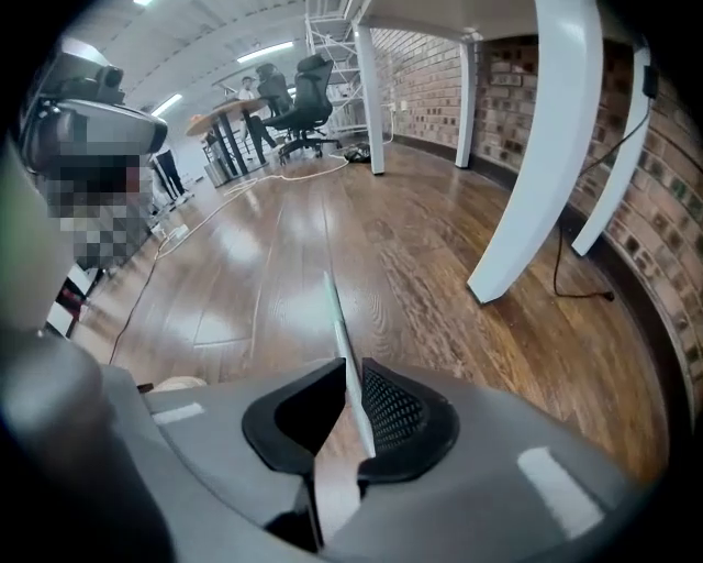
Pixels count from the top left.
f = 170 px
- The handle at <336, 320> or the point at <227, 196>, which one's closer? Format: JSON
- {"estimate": "handle at <336, 320>"}
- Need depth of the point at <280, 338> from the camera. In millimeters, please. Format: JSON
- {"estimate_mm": 260}
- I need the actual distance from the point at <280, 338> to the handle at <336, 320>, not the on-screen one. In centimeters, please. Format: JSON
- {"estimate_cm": 10.2}
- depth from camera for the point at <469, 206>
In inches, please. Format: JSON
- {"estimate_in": 18.2}
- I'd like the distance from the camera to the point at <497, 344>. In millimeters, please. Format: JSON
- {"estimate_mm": 199}
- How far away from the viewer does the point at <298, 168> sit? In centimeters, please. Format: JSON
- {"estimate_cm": 107.4}
